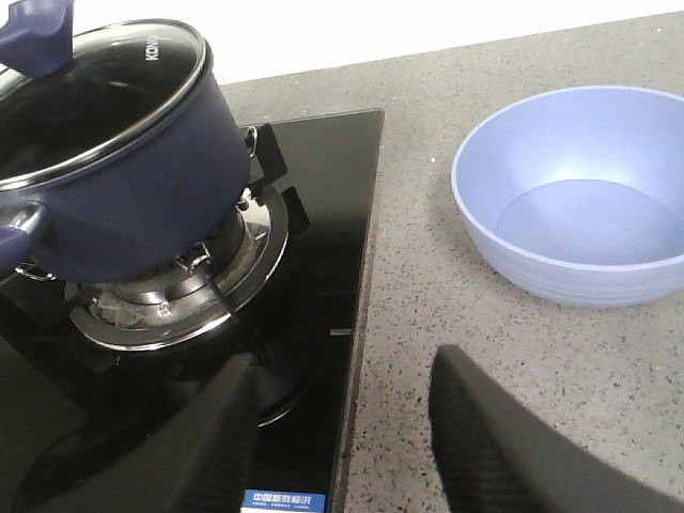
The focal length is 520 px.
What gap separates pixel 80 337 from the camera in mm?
378

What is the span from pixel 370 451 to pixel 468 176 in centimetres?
16.8

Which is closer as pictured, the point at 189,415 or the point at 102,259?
the point at 189,415

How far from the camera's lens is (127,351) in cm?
35.5

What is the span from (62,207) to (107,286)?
0.399 ft

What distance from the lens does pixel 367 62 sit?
0.574 meters

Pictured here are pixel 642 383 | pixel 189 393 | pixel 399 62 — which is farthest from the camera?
pixel 399 62

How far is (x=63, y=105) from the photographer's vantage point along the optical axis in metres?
0.295

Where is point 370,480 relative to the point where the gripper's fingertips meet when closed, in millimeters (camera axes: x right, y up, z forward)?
(12, -89, 153)

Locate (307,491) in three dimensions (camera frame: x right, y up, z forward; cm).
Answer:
(-2.0, -12.5, 26.8)

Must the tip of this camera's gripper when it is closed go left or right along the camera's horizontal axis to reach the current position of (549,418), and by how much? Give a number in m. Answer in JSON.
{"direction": "right", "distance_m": 0.103}

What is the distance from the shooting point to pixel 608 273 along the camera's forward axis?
0.772ft

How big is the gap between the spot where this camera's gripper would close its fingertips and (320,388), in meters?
0.197

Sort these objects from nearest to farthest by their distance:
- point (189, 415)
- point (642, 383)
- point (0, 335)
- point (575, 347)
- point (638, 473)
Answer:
point (189, 415) < point (638, 473) < point (642, 383) < point (575, 347) < point (0, 335)

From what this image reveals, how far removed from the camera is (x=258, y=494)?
0.894 feet

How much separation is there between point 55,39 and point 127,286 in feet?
0.525

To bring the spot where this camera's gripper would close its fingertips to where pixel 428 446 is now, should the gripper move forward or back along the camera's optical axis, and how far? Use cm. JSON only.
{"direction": "forward", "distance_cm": 15.7}

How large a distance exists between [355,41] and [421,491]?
1.506 ft

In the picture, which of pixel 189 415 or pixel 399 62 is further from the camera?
pixel 399 62

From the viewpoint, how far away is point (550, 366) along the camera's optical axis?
28.7 centimetres

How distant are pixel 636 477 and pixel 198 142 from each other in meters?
0.279

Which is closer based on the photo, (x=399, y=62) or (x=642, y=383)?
(x=642, y=383)

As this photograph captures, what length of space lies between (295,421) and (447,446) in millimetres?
207

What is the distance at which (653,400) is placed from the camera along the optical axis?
263 millimetres

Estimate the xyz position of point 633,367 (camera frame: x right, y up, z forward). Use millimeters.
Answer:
(150, -64, 277)

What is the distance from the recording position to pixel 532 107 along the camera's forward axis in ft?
1.102

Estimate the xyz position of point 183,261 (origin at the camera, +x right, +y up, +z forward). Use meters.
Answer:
(-0.103, -0.010, 0.331)
